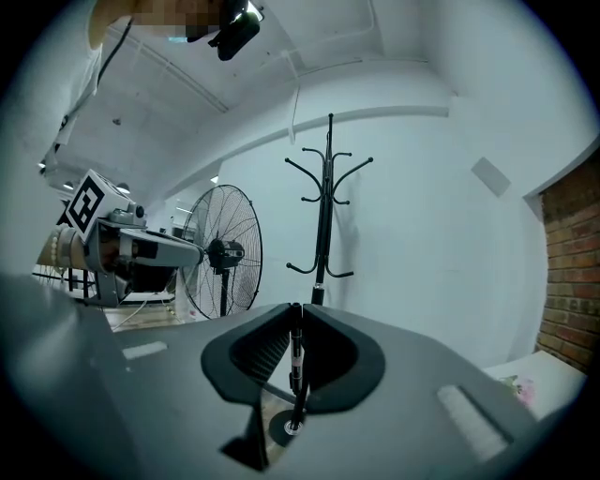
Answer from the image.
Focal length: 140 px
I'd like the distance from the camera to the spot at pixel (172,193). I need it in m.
2.594 m
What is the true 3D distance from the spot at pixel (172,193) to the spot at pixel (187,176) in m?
1.215 m
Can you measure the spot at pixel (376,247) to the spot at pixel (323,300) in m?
0.394 m
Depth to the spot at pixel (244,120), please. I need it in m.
1.474 m
